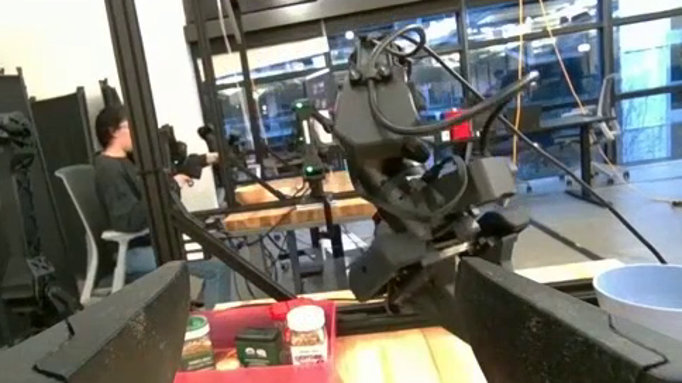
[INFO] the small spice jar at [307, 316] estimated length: 6.8 cm
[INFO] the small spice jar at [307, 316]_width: 4.0 cm
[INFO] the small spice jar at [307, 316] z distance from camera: 56.3 cm
